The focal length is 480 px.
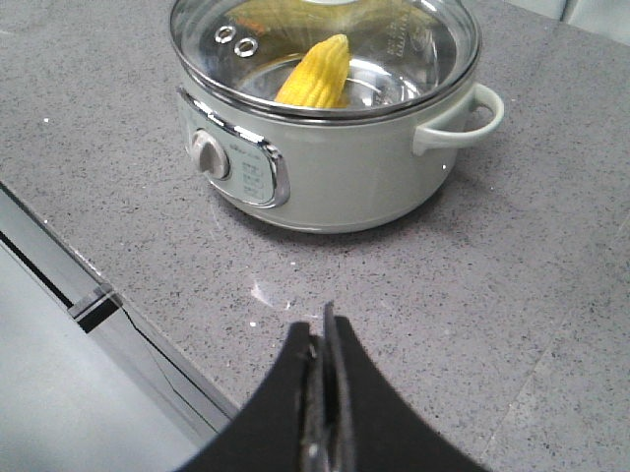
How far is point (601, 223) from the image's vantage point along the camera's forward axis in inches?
17.02

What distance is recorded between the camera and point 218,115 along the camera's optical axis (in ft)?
1.129

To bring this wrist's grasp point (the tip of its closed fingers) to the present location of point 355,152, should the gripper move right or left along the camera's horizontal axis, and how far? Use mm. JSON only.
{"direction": "right", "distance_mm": 27}

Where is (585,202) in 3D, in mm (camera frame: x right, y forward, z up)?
(251, 448, 21)

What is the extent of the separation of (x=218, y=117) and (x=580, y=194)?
338mm

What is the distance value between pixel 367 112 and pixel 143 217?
235mm

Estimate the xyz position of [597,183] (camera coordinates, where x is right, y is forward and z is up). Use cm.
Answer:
(27.0, 46.4, 3.9)

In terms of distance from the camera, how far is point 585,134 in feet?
1.667

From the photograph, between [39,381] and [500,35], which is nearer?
[500,35]

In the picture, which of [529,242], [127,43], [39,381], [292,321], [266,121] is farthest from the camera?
[39,381]

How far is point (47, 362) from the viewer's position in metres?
1.091

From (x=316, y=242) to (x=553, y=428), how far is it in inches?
8.62

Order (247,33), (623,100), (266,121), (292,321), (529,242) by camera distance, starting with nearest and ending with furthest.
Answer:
(266,121) < (292,321) < (529,242) < (247,33) < (623,100)

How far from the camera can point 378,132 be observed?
0.320 metres

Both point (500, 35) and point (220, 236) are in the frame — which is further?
point (500, 35)

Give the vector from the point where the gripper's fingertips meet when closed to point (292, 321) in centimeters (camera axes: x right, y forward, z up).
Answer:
(-1.8, 25.6, -4.2)

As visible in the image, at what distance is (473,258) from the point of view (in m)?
0.409

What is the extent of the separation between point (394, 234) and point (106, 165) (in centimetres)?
28.7

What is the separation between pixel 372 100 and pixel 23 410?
101.0cm

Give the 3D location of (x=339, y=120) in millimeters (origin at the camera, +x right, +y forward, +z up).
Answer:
(18, 312, 67)

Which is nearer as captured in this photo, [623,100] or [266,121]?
[266,121]

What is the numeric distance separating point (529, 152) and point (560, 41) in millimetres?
226

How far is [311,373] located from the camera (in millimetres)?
91

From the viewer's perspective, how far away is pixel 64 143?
1.637ft

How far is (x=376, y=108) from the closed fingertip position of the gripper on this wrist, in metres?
0.226

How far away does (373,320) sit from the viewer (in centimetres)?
37.3

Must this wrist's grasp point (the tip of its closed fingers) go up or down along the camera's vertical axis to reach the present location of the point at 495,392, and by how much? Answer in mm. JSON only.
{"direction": "down", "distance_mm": 85}
